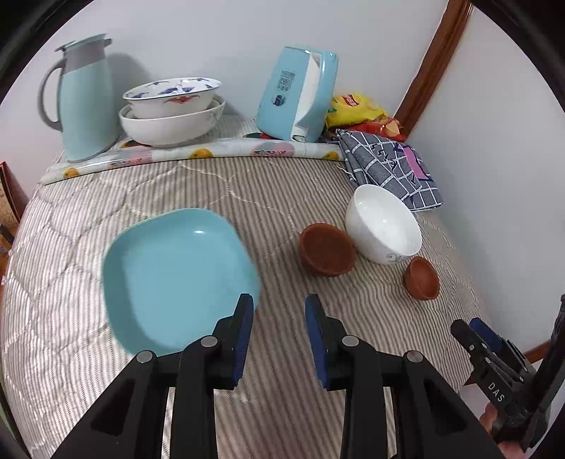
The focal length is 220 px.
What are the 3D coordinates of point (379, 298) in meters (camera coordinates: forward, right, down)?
(0.261, 0.133, 0.071)

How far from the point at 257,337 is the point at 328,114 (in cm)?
47.1

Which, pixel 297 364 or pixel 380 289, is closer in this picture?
pixel 297 364

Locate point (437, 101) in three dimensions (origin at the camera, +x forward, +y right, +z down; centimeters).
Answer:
(43.0, 50.2, -45.3)

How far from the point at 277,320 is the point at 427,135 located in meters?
0.716

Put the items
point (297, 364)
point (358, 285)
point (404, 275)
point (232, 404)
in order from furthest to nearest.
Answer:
point (404, 275) > point (358, 285) > point (297, 364) > point (232, 404)

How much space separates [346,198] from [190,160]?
0.890 ft

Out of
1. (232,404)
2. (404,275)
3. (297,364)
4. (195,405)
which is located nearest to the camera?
(195,405)

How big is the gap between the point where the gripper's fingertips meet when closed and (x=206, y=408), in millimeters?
89

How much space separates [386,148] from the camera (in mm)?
398

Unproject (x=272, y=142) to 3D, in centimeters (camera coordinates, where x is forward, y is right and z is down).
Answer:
(35.1, -1.1, -18.0)

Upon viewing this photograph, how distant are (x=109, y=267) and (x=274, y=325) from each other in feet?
0.586

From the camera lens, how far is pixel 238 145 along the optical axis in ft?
1.081

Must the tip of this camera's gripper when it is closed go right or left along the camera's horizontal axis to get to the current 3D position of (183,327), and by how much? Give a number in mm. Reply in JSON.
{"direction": "left", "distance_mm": 90}

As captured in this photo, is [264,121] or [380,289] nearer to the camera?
[380,289]

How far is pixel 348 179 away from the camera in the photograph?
396 mm

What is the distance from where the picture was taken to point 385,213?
30.8cm

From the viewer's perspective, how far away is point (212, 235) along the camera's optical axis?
8.78 inches

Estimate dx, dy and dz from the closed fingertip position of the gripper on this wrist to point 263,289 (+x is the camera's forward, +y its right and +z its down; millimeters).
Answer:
(100, -16, 13)

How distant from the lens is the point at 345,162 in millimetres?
394

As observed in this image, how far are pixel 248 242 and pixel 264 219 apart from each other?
4.3 cm

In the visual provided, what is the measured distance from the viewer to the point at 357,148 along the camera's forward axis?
14.07 inches

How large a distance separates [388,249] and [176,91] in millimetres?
482

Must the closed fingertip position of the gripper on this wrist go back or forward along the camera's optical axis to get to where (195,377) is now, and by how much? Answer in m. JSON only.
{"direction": "back", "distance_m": 0.075}

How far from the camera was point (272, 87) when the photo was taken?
336mm

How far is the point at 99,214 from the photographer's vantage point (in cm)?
22.1

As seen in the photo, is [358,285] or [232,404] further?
[358,285]
